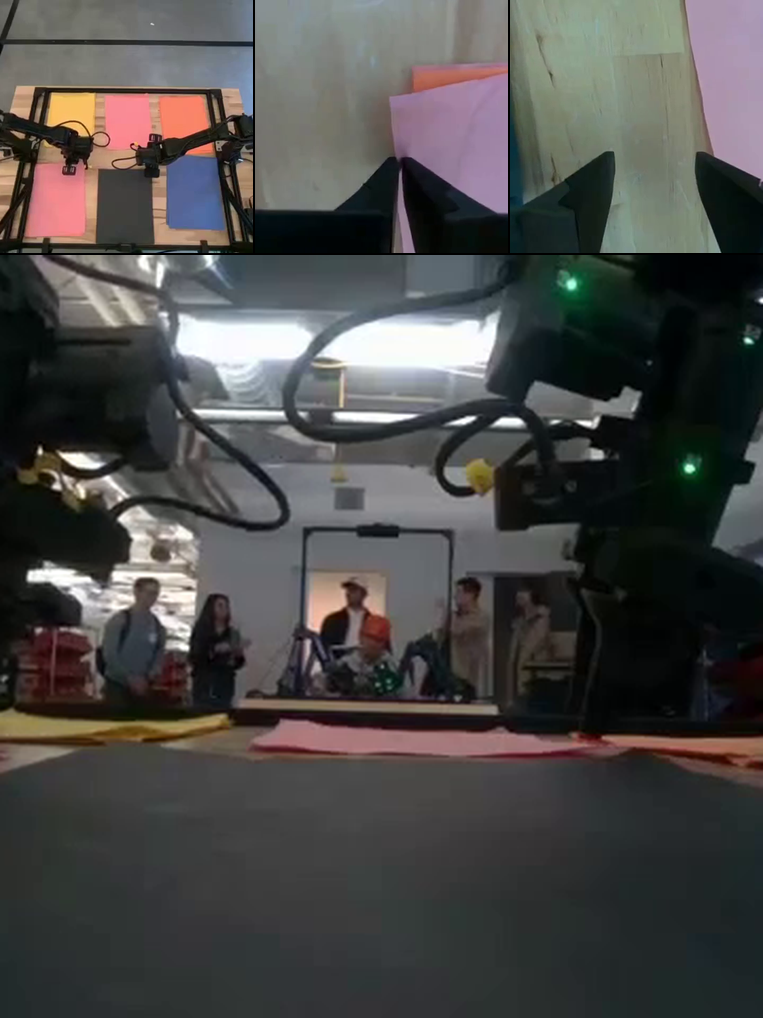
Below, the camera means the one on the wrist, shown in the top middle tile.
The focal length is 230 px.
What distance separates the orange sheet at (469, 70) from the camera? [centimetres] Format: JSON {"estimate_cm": 10.3}
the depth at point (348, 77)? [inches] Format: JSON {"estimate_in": 3.9}
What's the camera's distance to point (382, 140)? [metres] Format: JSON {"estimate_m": 0.110}
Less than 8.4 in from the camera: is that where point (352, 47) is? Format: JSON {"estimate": true}
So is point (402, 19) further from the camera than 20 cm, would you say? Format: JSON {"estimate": false}
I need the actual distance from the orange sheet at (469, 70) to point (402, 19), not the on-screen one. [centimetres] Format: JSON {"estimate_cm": 3.8}
